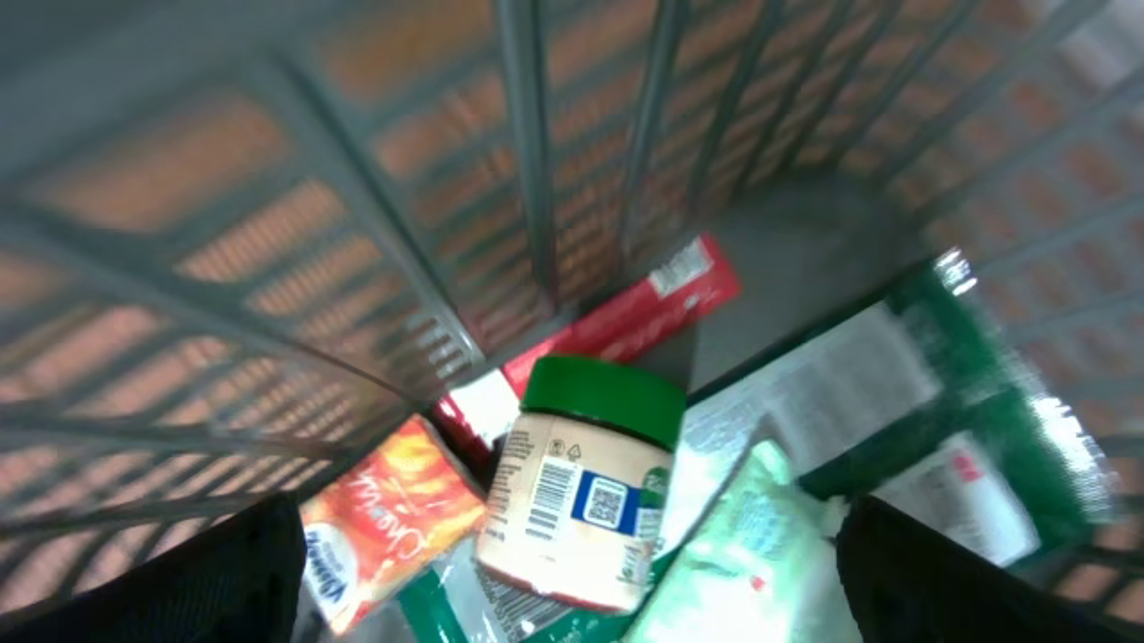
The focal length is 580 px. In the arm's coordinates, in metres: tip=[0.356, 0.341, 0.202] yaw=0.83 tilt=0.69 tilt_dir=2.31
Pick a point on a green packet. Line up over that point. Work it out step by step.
Green packet: at (753, 583)
Spot straight below the gripper: (549, 491)
Error right in the image: about 0.085 m
Error up in the image: about -0.038 m
Image right, in the arm's axes = (cos(yaw), sin(yaw)) = (cos(0.83), sin(0.83)) = (0.675, 0.738)
Image up, in the arm's axes = (-sin(yaw), cos(yaw)) = (-0.738, 0.675)
Move = error right * image right + error up * image up = 0.085 * (0.675, 0.738) + (-0.038) * (-0.738, 0.675) = (0.085, 0.037) m
Target = tip + move = (0.356, 0.341) + (0.085, 0.037) = (0.441, 0.378) m
Length of the move = sqrt(0.085^2 + 0.037^2) = 0.093 m
Already lined up (within 0.02 m)? 0.093 >= 0.02, so no
